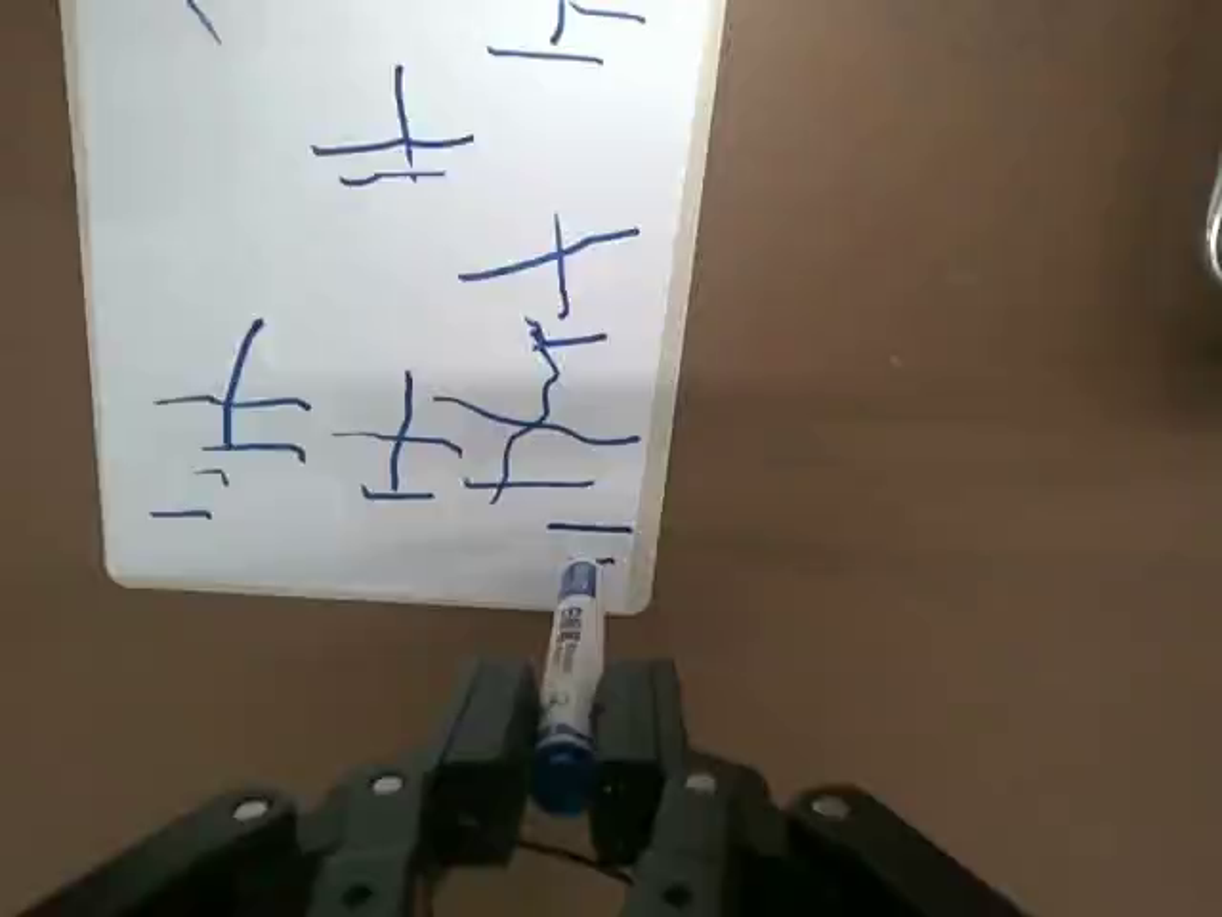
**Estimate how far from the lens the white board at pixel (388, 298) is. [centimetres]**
Around 28.0 cm.

